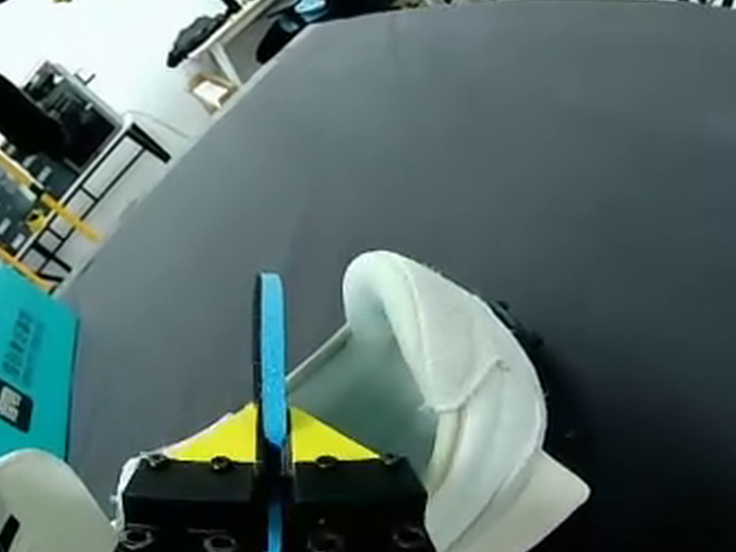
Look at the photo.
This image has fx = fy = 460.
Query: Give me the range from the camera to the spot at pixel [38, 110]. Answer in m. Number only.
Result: 1.632
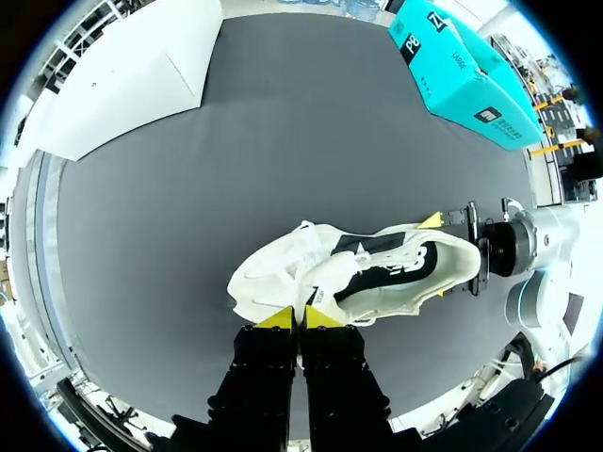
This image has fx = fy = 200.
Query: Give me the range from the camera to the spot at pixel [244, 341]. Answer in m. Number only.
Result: 0.080
